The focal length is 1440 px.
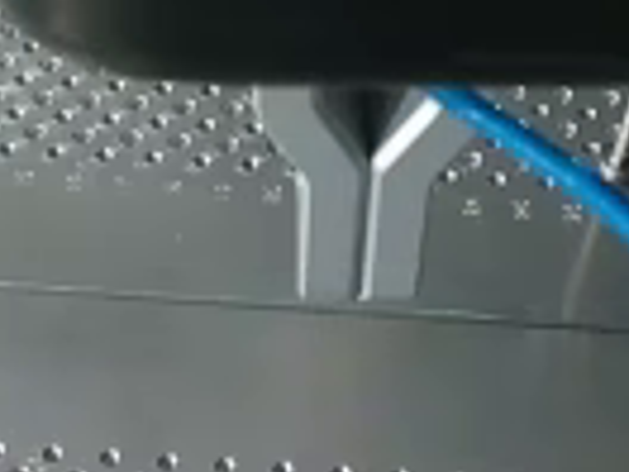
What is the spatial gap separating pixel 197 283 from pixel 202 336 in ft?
0.081

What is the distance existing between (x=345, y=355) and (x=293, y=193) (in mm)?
79

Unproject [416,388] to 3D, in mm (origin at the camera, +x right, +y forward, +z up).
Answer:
(37, 524, -55)

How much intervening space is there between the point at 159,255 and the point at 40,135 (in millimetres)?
81

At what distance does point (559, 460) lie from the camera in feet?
1.667

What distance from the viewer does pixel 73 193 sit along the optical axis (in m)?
0.571

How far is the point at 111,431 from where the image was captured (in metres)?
0.505

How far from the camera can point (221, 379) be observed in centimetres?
52.1

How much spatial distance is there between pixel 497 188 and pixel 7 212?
0.196m

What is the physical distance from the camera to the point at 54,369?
519mm

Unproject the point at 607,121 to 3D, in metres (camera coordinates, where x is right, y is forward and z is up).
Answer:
(0.123, 0.612, 0.048)

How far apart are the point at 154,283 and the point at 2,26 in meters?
0.159

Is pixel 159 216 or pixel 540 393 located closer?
pixel 540 393

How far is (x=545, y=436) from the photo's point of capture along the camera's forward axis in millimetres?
514

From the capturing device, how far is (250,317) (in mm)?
538

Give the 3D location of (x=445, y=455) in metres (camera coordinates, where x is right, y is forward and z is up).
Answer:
(0.045, 0.507, -0.076)

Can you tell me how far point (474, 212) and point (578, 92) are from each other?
0.085 metres

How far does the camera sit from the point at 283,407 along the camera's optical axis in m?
0.515

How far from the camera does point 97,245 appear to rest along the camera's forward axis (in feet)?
1.824

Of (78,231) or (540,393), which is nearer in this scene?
(540,393)
